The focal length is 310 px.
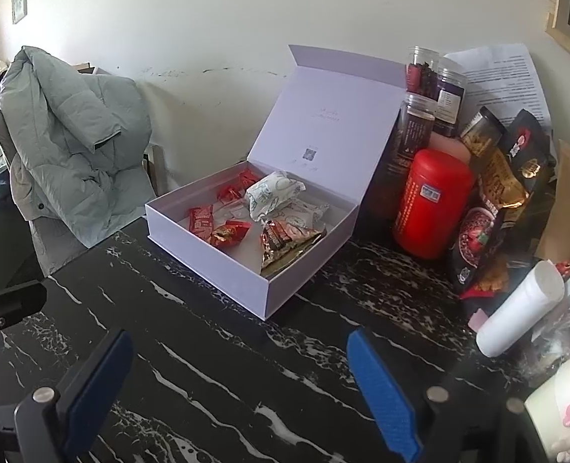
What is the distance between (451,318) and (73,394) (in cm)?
42.7

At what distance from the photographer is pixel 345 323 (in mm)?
346

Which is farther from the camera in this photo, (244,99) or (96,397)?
(244,99)

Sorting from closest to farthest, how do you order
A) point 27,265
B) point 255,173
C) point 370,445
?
point 370,445 < point 255,173 < point 27,265

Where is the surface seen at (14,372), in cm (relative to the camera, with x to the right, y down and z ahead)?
(-28.9, 15.4, 20.9)

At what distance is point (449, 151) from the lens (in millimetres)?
457

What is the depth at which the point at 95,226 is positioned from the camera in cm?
74.4

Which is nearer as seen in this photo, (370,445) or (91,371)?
(91,371)

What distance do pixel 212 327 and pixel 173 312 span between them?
0.05m

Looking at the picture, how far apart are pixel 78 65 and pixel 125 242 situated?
1.11 m

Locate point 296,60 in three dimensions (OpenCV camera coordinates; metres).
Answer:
(0.034, -0.336, 0.538)

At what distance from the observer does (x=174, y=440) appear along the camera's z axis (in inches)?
8.24

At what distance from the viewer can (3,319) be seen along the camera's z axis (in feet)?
0.31

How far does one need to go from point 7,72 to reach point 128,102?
442 mm

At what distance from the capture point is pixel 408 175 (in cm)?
47.7

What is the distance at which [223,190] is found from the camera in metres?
0.52

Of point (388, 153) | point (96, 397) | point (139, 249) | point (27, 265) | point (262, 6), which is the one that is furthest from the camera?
point (27, 265)

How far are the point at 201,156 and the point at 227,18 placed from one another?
438 millimetres

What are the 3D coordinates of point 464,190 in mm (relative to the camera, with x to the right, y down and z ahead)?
(266, -62, 393)

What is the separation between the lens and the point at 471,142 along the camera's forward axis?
1.486 feet

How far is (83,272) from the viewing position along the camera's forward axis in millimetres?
353

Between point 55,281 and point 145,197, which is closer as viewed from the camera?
point 55,281

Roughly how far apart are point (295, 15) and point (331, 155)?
382 millimetres
